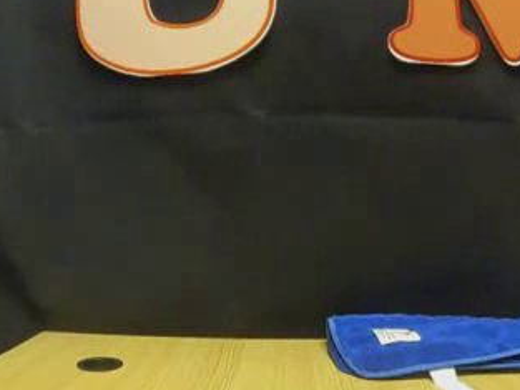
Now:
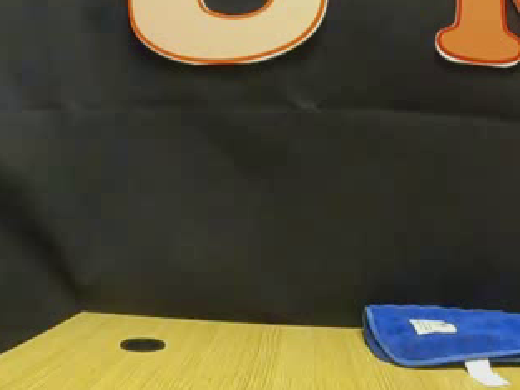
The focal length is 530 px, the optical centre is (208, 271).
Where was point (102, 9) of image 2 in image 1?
[52, 23]
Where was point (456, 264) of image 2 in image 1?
[418, 270]
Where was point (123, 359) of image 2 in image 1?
[79, 379]
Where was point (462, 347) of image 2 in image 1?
[427, 356]
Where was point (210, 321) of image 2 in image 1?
[170, 337]
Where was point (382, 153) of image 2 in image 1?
[337, 160]
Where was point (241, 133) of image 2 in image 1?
[192, 145]
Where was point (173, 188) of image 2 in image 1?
[126, 203]
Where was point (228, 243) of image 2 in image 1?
[184, 257]
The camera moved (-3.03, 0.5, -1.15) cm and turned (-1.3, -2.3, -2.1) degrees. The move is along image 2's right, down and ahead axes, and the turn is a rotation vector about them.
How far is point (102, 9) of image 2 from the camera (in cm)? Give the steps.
In image 1: (52, 23)
Lens distortion: too large to triangulate
Depth by eye ~ 64.6 cm
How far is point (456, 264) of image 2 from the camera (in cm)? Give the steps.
In image 1: (418, 270)
Lens distortion: too large to triangulate
Depth by eye ~ 65.5 cm
